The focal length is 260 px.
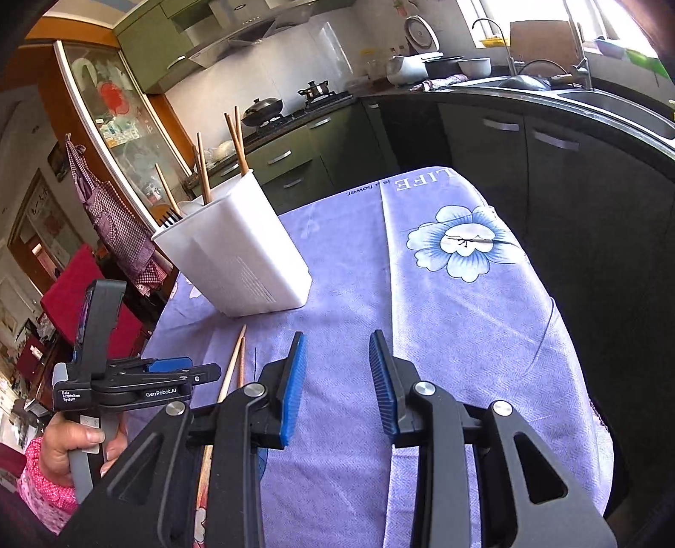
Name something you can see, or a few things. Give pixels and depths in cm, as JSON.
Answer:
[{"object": "caddy", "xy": [239, 261], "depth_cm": 26.0}]

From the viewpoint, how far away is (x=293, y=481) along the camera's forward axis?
0.530ft

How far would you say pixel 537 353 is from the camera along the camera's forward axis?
0.519 feet

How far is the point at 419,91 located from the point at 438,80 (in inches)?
3.63

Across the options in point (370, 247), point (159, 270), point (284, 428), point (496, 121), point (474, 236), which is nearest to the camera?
point (284, 428)

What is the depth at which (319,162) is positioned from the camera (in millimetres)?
1648

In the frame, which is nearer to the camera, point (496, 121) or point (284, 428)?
point (284, 428)

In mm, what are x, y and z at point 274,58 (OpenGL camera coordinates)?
(-507, 1762, -1547)

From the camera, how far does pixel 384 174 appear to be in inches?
71.04

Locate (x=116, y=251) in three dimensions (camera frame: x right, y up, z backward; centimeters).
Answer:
(-114.4, 12.1, -99.5)

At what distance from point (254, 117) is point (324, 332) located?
1.797m

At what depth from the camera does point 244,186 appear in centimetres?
22.6

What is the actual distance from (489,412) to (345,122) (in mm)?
1778

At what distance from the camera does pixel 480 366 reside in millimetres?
177

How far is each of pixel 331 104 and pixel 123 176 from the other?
4.309 feet

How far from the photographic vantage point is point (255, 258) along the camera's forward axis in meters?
0.255

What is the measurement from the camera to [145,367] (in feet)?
0.733

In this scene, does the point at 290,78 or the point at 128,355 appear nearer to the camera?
the point at 128,355
